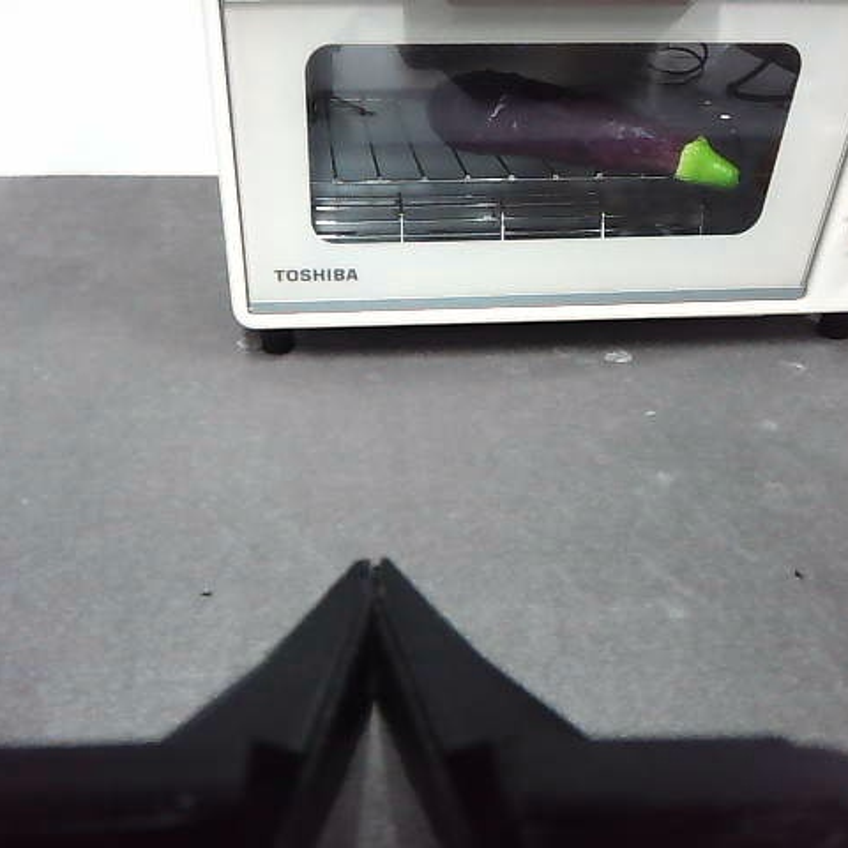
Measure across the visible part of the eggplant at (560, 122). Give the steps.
Physical size ~ 13.6 cm
Endpoints: (428, 104), (709, 143)
Size in the image = sqrt((709 - 428)**2 + (143 - 104)**2) = 284 px
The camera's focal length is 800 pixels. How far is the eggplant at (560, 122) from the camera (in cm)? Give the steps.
Depth = focal length * physical size / size in the image = 800 * 13.6 / 284 = 38.3 cm
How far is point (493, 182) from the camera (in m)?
0.384
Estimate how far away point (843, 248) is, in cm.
40.5
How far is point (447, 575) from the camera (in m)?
0.296
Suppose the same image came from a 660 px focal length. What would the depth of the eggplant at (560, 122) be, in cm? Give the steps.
Depth = focal length * physical size / size in the image = 660 * 13.6 / 284 = 31.6 cm
